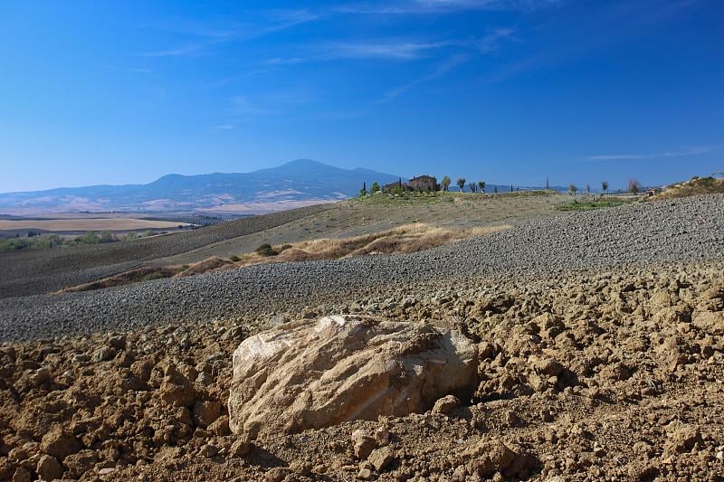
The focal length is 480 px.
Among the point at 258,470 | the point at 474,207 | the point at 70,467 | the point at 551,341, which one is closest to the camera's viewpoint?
the point at 258,470

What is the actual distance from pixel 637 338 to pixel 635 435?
310 cm

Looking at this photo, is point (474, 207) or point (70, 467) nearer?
point (70, 467)

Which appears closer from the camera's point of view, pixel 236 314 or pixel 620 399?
pixel 620 399

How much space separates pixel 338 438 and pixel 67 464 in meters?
2.91

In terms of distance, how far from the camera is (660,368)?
5.69 metres

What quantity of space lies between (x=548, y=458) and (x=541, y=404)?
124cm

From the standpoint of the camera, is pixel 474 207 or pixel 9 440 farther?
pixel 474 207

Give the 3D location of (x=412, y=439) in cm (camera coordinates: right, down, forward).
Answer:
(45, 177, 429)

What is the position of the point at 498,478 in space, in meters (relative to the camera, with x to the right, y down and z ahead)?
(1.01, 1.77, 3.58)

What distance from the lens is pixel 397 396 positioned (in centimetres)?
541

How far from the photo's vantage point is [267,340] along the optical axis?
21.9 ft

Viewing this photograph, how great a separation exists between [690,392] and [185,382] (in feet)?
20.7

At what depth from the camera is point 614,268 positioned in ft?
37.6

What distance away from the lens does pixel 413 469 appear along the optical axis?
3846 millimetres

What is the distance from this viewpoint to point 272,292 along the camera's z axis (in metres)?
13.1

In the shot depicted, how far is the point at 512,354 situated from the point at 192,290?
9913 millimetres

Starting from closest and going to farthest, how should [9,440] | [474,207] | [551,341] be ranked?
[9,440]
[551,341]
[474,207]

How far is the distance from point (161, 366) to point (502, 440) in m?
6.16

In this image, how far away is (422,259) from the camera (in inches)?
649

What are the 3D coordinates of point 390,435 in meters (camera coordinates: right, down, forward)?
(0.26, 1.76, 4.37)

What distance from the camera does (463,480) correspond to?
362 cm

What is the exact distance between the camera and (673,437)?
3760 mm
